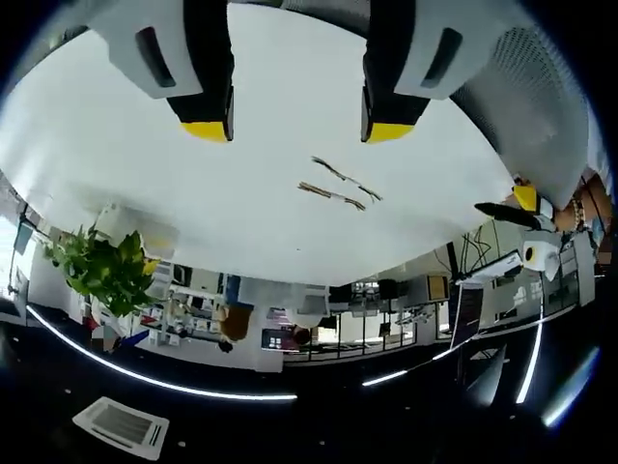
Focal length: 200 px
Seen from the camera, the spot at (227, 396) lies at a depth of 2.760 metres.
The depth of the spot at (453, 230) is 0.520 metres.
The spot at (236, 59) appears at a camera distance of 0.160 metres.
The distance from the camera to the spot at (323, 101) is 0.217 metres.
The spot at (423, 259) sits 3.172 metres from the camera.
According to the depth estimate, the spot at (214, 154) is 0.298 metres from the camera.
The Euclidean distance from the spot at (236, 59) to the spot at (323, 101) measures 0.119 metres.
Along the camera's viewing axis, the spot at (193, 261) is 0.935 metres out.
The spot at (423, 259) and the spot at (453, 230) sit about 3.195 metres from each other.
